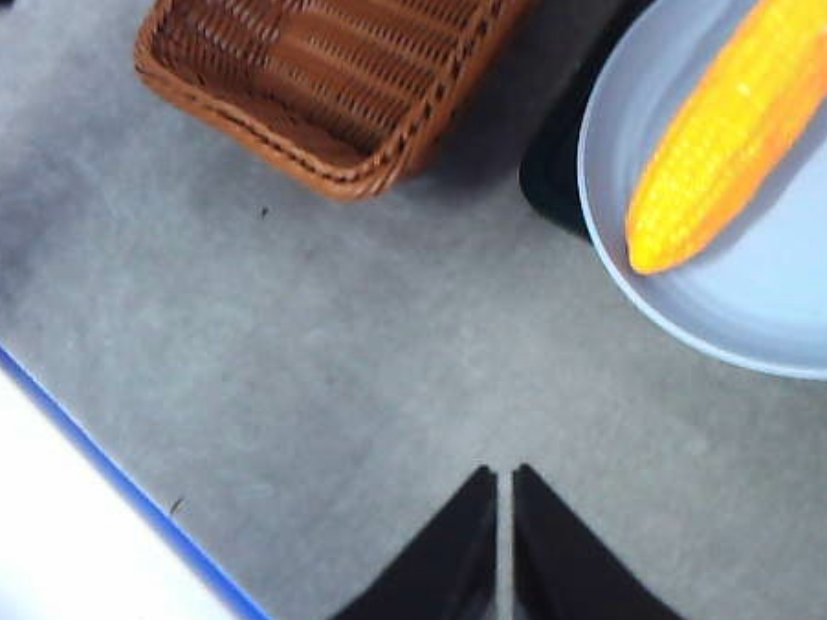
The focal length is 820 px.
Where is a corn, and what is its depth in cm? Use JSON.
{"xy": [756, 99], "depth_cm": 31.9}
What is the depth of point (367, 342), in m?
0.405
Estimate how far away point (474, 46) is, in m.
0.363
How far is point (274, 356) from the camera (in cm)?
42.1
